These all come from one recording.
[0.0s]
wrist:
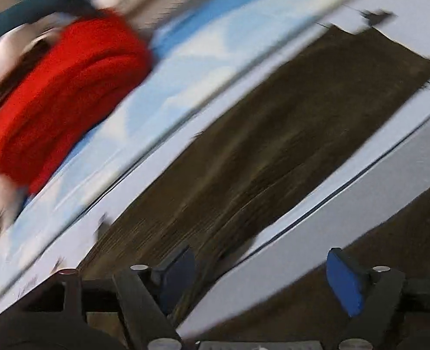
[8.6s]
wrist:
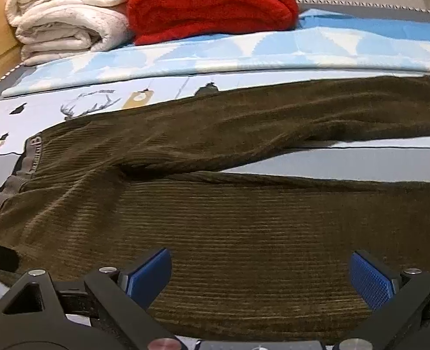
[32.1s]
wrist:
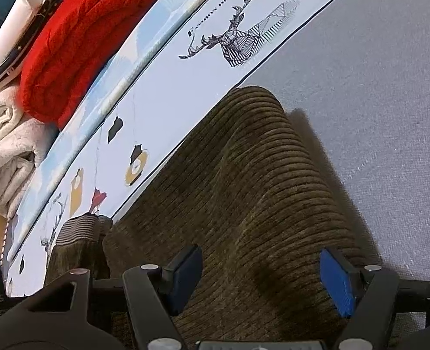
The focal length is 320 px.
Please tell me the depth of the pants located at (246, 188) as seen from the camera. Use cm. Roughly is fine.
23 cm

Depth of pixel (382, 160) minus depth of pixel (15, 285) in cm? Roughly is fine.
-68 cm

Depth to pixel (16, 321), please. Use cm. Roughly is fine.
6 cm

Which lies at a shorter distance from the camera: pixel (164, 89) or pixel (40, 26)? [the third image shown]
Pixel (164, 89)

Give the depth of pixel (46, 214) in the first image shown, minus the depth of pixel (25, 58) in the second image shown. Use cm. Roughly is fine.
-44 cm

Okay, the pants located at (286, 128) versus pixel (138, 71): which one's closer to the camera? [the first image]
The pants located at (286, 128)

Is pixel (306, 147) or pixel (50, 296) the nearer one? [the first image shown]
Pixel (50, 296)

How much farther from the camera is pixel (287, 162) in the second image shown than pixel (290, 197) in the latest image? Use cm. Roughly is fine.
29 cm

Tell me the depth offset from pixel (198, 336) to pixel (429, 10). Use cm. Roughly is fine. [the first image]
5 cm

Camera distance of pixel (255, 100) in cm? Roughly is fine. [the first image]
45 cm

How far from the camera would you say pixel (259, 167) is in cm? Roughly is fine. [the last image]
22 cm

